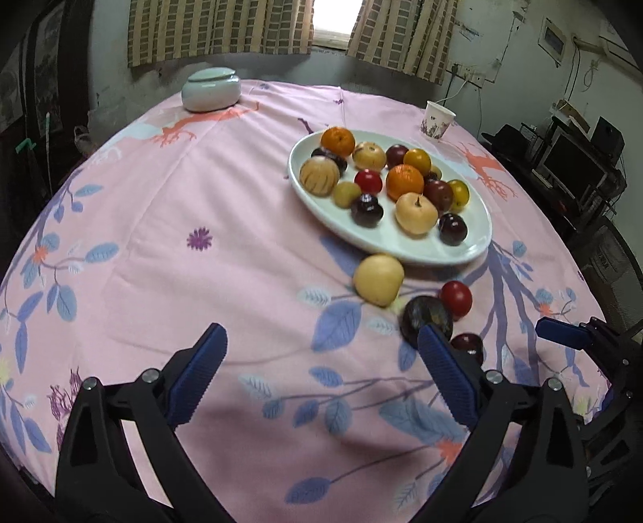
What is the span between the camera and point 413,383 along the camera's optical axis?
0.492ft

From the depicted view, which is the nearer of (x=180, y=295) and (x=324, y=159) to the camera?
(x=180, y=295)

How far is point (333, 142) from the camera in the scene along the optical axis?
293 millimetres

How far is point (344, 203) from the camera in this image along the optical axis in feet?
0.82

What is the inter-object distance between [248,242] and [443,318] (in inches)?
6.76

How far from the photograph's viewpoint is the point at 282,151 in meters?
0.32

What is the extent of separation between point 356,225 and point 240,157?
0.19 metres

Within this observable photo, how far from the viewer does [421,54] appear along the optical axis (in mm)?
738

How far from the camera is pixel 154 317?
0.491 feet

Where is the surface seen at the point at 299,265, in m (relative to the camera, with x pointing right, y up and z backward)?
(-0.018, -0.008, -0.202)

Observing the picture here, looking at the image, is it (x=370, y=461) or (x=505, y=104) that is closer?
(x=370, y=461)

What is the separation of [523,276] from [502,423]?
292 mm

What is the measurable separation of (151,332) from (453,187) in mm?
349

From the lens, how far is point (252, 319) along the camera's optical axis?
165 millimetres

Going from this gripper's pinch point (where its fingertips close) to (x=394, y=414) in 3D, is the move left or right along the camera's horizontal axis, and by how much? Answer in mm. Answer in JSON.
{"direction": "right", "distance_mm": 48}

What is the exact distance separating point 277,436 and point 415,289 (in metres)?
0.16

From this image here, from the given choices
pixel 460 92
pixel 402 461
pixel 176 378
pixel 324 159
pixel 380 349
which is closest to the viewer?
pixel 176 378

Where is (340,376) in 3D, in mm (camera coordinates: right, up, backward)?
(12, -79, -148)

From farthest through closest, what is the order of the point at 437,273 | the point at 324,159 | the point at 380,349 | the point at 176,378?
the point at 324,159 > the point at 437,273 > the point at 380,349 > the point at 176,378

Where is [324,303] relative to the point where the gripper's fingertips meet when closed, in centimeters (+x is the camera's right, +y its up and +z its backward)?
(0.2, -0.1, -5.2)

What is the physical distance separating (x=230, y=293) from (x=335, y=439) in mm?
126

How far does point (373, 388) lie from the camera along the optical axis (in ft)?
0.48

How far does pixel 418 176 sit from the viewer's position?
260mm

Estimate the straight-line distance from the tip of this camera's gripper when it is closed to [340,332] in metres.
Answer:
0.04

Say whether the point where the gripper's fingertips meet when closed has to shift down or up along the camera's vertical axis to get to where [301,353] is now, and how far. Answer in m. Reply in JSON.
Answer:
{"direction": "down", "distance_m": 0.030}

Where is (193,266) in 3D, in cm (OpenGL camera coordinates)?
(-10.6, -0.9, -18.5)

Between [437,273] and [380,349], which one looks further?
[437,273]
